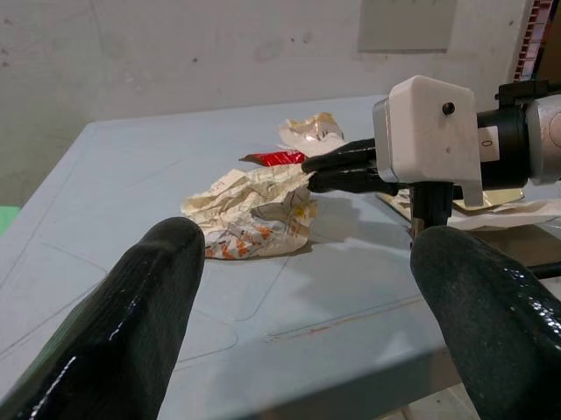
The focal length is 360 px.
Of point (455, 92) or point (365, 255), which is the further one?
point (365, 255)

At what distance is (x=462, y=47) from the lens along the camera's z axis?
1.039 meters

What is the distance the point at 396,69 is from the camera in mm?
992

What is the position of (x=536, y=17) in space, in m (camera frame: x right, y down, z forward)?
(0.754, -0.579, 1.075)

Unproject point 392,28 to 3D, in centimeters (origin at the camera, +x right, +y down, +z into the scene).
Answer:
(28.3, -48.0, 93.8)

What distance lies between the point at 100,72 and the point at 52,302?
754mm

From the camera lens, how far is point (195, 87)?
2.841 ft

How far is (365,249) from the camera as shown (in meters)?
0.280

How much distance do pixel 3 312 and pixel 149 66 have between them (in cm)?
74.4

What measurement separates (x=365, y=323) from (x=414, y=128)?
4.59 inches

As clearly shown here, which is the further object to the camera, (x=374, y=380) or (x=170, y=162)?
(x=170, y=162)

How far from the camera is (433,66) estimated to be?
1026mm

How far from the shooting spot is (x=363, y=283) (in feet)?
0.803

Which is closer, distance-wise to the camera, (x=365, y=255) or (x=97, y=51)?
(x=365, y=255)

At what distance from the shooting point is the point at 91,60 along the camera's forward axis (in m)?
0.817

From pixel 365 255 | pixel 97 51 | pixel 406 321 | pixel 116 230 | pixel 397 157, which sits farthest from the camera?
pixel 97 51

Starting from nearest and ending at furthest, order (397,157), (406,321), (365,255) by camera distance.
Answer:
(397,157) → (406,321) → (365,255)

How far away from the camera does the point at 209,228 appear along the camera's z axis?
0.902 ft

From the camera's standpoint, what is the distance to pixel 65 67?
0.811 meters

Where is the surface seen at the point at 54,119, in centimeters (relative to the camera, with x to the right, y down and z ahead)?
(-53.9, -21.3, 83.1)

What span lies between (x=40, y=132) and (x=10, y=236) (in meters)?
0.643

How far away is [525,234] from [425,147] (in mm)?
192

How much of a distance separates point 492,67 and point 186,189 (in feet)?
3.646
